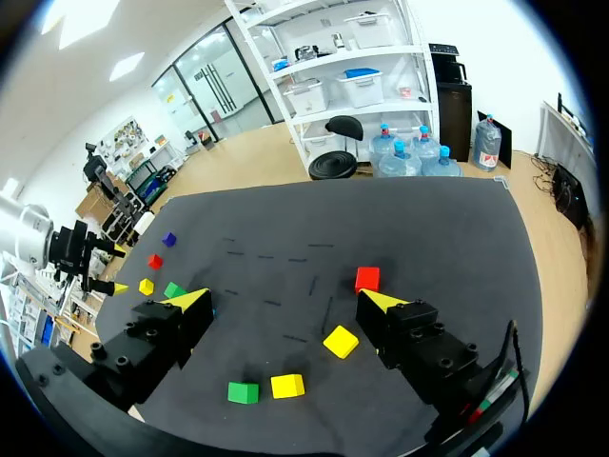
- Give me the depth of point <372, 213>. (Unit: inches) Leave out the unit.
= 13.6
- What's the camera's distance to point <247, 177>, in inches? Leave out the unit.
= 89.6
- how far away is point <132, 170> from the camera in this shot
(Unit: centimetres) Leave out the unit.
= 316.1
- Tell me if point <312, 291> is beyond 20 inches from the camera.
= no
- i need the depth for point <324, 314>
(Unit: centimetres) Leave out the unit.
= 25.8
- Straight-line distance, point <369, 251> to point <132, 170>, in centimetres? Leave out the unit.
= 461.2
